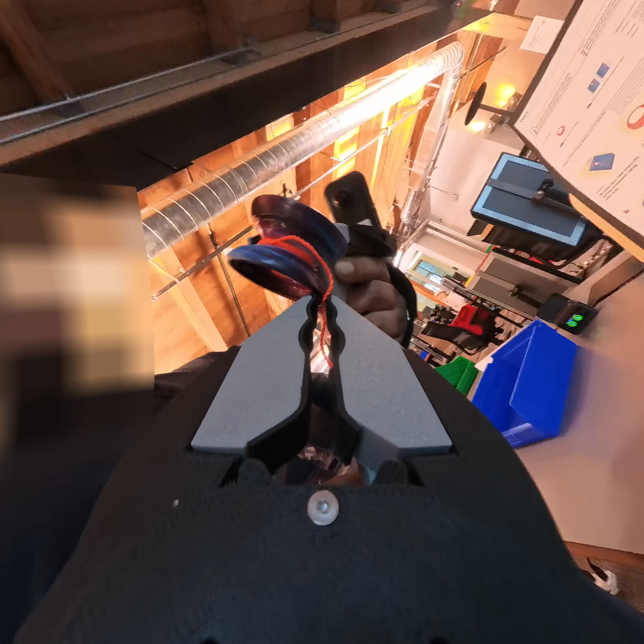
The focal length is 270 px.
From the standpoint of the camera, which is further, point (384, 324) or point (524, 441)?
point (524, 441)

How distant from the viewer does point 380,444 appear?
6.6cm

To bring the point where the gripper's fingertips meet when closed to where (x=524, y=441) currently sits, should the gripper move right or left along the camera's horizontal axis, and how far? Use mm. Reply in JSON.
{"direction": "right", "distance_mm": 443}

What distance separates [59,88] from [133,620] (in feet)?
7.439

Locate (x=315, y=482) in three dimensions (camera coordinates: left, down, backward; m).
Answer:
(0.007, 0.167, -0.281)

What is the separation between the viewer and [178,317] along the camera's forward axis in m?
3.210

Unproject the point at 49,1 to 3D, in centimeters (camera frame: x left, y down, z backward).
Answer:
(136.7, -160.8, -135.7)

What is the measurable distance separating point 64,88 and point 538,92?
211.4 centimetres

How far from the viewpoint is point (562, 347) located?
646 mm

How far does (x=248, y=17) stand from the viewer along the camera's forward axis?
84.46 inches

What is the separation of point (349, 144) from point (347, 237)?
4778mm

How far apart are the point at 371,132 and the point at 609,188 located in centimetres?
450.3

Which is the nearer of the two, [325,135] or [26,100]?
[26,100]

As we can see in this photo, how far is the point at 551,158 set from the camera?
1.908 feet

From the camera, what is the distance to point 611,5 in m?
0.440

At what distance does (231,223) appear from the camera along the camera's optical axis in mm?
3135

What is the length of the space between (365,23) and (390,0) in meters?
0.647

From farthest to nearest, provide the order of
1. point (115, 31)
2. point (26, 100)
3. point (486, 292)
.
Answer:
1. point (115, 31)
2. point (26, 100)
3. point (486, 292)

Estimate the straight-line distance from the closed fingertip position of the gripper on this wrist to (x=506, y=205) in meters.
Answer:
0.984

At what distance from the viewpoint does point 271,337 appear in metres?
0.100

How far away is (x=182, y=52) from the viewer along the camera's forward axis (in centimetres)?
192.4

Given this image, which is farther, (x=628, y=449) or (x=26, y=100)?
(x=26, y=100)

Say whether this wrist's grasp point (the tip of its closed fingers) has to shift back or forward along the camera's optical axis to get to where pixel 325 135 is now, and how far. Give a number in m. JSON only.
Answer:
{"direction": "forward", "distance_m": 2.276}

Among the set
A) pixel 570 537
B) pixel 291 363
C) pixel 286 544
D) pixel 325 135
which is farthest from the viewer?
pixel 325 135

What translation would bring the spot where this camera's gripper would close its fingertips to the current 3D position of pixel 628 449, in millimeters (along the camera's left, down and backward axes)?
(-442, 198, -237)

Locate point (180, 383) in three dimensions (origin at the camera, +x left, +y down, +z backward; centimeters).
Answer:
(18.0, 7.8, -34.4)

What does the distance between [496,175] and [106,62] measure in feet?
7.523
